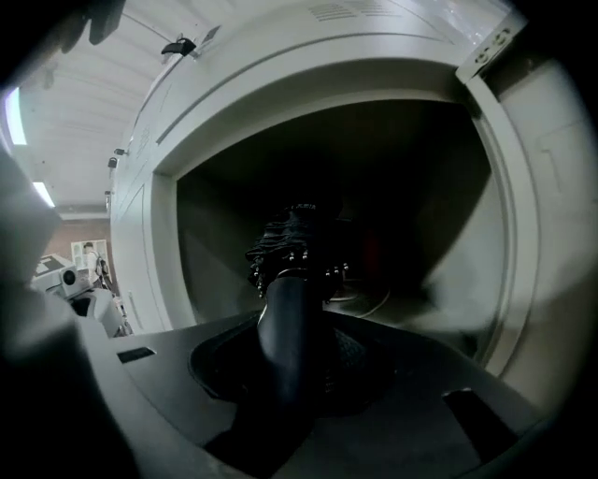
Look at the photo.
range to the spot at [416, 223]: 0.21 m.
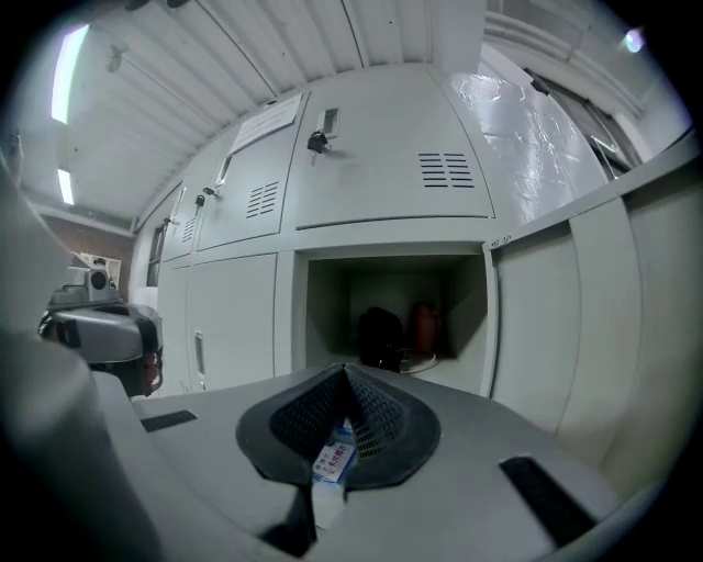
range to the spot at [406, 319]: 0.54 m.
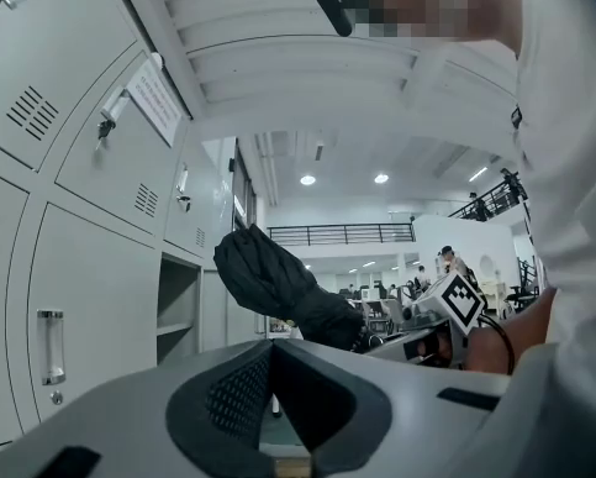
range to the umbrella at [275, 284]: 0.23 m.
